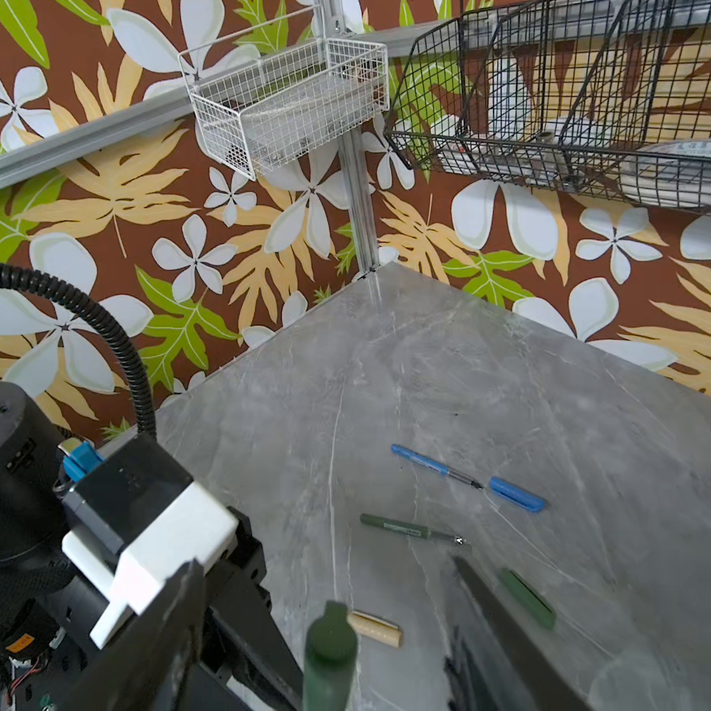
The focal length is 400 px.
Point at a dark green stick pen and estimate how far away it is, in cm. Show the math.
Position in the image: (399, 527)
Edges: (360, 518), (465, 541)
Apparent span = √((465 - 360)² + (541 - 518)²) = 107 px
Real span ≈ 11.9 cm
Depth = focal length × real span / apparent span = 400 × 11.9 / 107 = 44.5 cm
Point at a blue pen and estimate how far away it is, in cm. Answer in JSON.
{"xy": [399, 450], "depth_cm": 54.0}
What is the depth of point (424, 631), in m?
0.393
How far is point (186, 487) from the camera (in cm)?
13.1
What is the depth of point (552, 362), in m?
0.588
